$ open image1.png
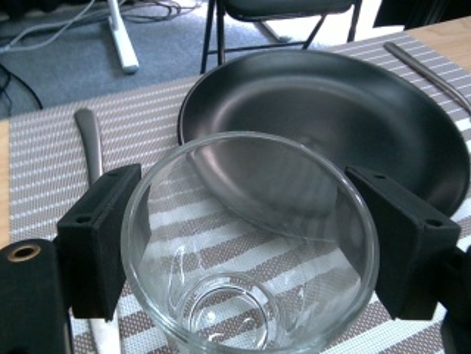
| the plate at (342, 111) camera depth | 28.3 cm |
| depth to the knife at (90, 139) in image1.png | 25.1 cm |
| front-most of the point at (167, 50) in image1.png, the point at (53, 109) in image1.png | The point at (53, 109) in image1.png |
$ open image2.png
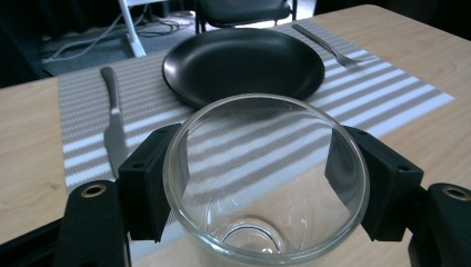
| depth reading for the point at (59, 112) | 28.9 cm |
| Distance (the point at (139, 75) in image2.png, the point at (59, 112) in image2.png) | 11.0 cm |
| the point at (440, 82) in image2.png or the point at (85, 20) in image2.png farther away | The point at (85, 20) in image2.png |
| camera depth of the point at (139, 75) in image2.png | 34.4 cm |
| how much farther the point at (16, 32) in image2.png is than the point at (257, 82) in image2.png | 88.1 cm |
